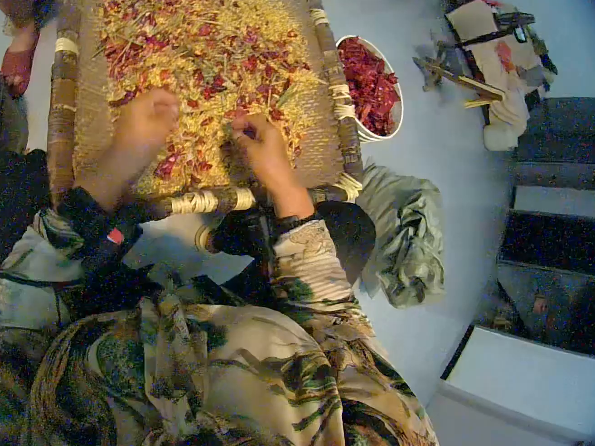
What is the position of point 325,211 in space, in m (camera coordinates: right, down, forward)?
(0.052, -0.021, 0.512)

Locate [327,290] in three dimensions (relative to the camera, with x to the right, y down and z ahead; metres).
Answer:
(0.041, 0.089, 0.363)

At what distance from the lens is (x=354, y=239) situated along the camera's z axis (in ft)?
1.66

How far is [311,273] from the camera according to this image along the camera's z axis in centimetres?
36.4

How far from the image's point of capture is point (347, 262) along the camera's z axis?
1.625 feet

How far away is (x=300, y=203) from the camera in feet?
1.26

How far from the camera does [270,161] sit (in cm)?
38.6

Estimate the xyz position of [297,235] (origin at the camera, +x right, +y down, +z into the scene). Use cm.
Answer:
(0.0, 1.6, 37.4)

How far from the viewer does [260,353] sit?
0.21 meters

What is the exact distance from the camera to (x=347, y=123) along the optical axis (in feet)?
1.81

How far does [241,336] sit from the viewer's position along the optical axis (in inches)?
8.56

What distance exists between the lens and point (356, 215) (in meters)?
0.52
